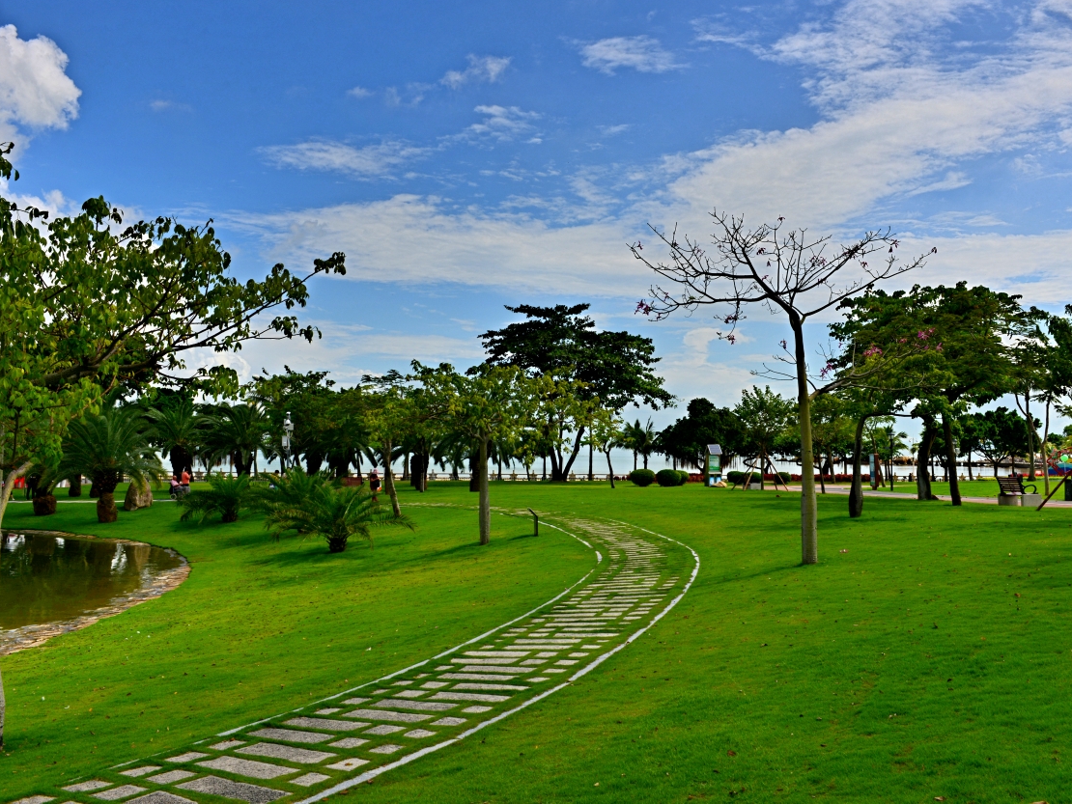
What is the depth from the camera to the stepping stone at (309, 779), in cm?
710.9
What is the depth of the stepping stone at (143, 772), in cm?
766.0
